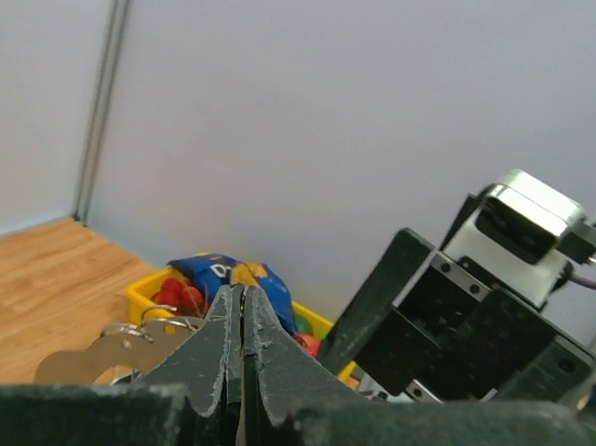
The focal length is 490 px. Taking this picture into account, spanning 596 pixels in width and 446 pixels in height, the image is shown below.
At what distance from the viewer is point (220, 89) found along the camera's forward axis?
92.4 cm

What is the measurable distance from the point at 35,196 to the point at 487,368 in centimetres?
93.4

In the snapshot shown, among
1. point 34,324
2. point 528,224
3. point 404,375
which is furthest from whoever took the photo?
point 34,324

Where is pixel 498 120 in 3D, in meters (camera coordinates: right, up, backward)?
(0.307, 0.158, -0.787)

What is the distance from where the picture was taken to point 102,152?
104.6cm

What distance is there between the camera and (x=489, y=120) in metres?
0.79

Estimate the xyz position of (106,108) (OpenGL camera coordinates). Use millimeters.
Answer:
(-412, 247, -1010)

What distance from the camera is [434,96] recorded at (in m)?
0.81

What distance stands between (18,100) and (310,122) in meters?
0.52

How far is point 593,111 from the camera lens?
2.447ft

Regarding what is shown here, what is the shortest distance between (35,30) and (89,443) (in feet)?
3.09

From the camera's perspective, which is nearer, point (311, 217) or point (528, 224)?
point (528, 224)

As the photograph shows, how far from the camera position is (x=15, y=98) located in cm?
80.5

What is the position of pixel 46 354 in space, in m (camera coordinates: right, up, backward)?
(-0.365, -0.192, -0.664)

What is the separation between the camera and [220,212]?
3.218ft

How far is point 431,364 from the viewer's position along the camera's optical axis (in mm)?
306

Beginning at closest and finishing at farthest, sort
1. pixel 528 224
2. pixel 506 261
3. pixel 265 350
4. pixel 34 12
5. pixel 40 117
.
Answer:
pixel 265 350
pixel 528 224
pixel 506 261
pixel 34 12
pixel 40 117

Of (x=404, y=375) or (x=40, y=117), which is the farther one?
(x=40, y=117)

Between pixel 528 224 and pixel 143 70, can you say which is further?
pixel 143 70

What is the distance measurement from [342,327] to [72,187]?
934mm

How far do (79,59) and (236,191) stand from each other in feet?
1.30

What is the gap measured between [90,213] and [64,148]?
183mm

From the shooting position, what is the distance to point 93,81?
3.191ft
